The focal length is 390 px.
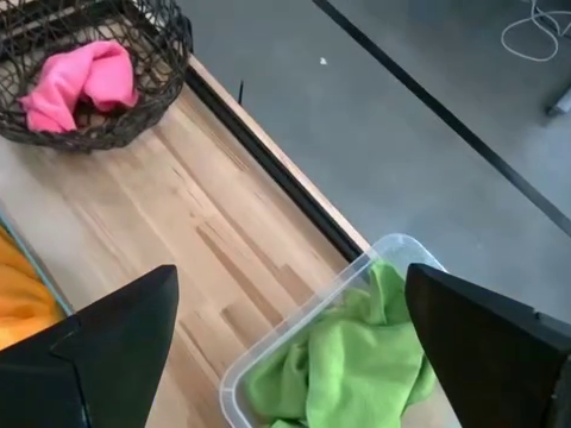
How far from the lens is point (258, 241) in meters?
0.543

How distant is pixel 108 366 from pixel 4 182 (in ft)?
1.874

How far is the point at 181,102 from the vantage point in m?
0.614

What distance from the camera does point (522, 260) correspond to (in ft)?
5.491

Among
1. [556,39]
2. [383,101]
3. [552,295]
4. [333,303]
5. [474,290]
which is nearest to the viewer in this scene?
[474,290]

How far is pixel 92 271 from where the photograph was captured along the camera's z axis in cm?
48.0

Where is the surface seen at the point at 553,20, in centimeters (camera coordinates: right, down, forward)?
(159.4, -115.5, 239.5)

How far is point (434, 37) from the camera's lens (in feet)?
7.100

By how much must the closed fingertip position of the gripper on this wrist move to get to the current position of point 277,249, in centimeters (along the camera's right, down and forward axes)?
(-1.5, 3.0, 43.5)

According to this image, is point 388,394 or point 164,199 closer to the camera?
point 388,394

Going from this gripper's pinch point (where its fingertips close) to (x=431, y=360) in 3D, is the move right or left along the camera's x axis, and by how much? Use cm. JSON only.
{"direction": "right", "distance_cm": 3.2}

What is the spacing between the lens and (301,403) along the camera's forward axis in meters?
0.398

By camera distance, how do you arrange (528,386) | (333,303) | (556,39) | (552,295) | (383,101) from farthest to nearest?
(556,39)
(383,101)
(552,295)
(333,303)
(528,386)

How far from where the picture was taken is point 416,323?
10.2 cm

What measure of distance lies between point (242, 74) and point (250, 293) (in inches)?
59.99

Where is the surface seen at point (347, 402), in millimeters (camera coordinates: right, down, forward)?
(62, 190, 392)

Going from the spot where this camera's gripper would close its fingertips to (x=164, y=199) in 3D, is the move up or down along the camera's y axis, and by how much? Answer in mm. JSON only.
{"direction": "up", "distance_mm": 40}

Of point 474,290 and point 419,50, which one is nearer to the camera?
point 474,290

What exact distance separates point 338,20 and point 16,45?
72.16 inches

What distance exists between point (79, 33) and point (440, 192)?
152.9 cm

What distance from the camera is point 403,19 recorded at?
2.182 metres

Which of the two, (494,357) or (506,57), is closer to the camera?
(494,357)

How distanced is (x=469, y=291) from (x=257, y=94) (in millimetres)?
1797

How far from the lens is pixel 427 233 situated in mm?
1641

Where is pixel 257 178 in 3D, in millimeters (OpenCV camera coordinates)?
(-43, -53, 584)

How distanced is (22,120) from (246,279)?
40.7 cm

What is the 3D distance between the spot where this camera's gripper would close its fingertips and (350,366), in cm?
34.2
